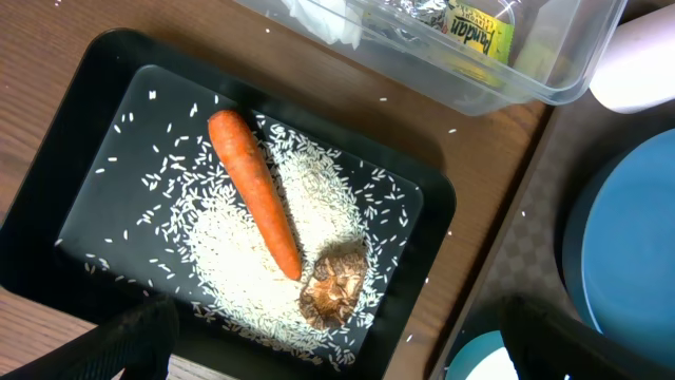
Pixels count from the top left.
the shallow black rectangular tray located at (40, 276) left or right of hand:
left
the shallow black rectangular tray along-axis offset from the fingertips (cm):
12
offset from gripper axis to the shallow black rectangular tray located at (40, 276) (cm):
22 left / 9 down
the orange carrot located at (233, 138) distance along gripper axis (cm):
16
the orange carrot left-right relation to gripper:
left
